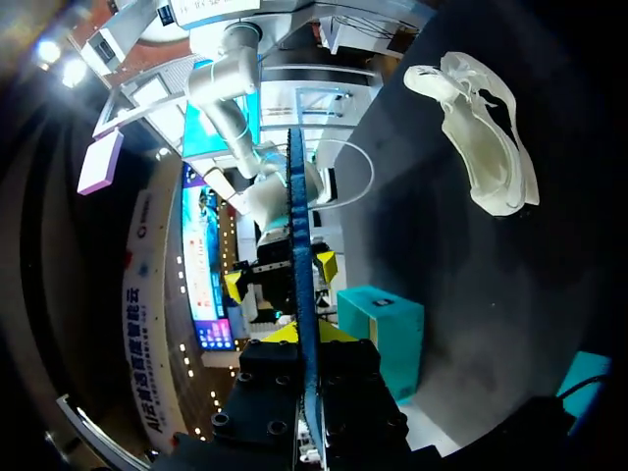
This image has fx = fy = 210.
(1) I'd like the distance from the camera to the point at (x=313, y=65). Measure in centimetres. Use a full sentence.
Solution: The range from the camera to the point at (x=313, y=65) is 147.7 cm.
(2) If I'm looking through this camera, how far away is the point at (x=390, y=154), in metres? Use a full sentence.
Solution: The z-distance from the camera to the point at (x=390, y=154) is 0.546 m.
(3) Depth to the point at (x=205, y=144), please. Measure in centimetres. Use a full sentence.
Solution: Along the camera's viewing axis, the point at (x=205, y=144) is 136.9 cm out.
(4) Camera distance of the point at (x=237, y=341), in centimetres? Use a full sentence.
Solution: The point at (x=237, y=341) appears at a camera distance of 585.4 cm.
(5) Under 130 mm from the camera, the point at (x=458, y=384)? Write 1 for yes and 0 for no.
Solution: 0
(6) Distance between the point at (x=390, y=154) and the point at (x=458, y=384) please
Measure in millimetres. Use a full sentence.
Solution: The direct distance between the point at (x=390, y=154) and the point at (x=458, y=384) works out to 632 mm.
